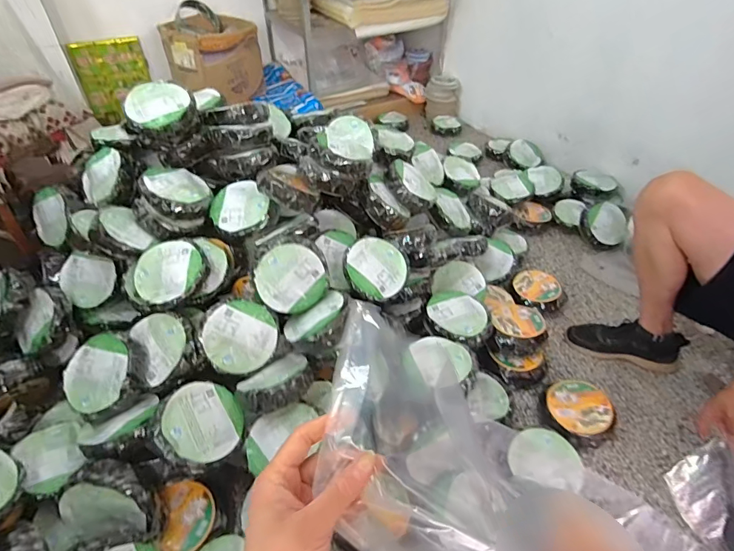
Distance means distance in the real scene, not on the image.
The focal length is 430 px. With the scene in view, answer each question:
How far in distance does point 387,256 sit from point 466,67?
55.85 inches

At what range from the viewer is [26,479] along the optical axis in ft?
2.561

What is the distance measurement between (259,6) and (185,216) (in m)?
1.472

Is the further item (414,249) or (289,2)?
(289,2)

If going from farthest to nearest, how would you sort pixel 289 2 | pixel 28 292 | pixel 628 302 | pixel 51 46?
pixel 289 2 → pixel 51 46 → pixel 628 302 → pixel 28 292

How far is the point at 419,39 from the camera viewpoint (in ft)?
7.262

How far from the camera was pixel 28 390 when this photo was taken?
3.180 feet

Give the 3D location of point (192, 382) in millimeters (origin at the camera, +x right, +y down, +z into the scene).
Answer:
(-345, 211, 863)

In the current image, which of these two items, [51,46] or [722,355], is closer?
[722,355]

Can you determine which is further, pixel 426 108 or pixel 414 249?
pixel 426 108

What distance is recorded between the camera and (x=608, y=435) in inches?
39.07

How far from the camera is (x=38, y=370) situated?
1.012 meters

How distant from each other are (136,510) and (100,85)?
6.046 feet

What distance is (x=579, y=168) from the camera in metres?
1.707

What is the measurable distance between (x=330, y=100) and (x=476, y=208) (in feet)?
3.880

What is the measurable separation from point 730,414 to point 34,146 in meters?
1.674

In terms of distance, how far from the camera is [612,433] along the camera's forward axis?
99.6 cm

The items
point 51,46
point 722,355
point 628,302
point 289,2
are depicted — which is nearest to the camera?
point 722,355

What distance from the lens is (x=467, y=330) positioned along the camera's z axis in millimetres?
1040

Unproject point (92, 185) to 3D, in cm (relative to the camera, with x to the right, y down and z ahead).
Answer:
(-71.9, -23.6, 114.0)

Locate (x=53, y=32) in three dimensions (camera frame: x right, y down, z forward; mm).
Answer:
(-1189, -923, 1641)

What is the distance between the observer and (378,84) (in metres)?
2.188

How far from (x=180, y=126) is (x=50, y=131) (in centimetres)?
40.0
